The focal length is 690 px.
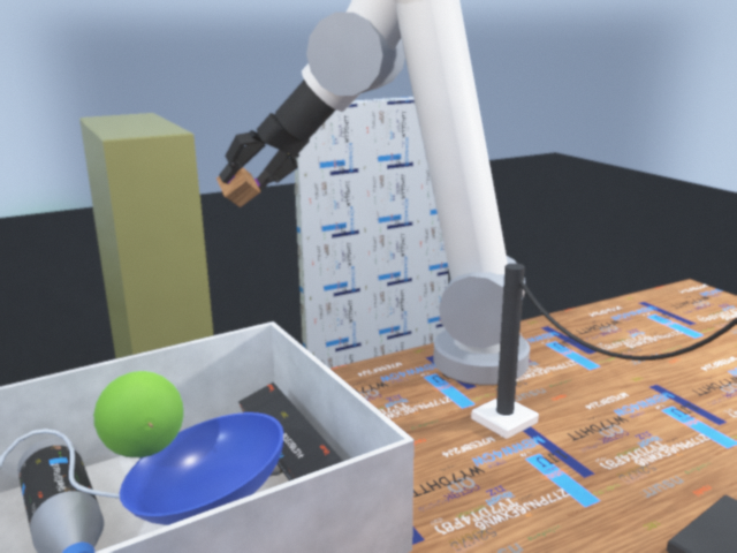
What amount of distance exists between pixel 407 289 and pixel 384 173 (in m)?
0.392

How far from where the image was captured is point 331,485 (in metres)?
0.567

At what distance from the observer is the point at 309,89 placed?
923 millimetres

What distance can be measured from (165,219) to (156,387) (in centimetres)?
124.4

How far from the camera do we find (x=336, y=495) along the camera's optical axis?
57.3 centimetres

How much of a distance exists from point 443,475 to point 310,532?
22.1cm

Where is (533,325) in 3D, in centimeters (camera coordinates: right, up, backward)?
(26.7, -7.9, -111.5)

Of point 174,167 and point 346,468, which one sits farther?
point 174,167

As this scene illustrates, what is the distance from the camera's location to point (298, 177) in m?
1.918

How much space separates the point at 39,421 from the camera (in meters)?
0.724

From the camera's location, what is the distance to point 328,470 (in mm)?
562

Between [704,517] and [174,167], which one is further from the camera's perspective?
[174,167]

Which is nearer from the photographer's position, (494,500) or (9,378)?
(494,500)

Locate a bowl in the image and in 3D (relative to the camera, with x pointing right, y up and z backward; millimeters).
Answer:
(204, 468), at (-160, -187, -673)

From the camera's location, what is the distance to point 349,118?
6.327 feet

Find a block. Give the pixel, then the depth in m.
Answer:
(240, 188), 0.997 m

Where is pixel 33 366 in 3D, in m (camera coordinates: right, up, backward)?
(-1.232, -0.333, -2.542)

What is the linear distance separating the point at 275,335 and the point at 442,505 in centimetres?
27.8

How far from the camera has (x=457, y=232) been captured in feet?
2.944
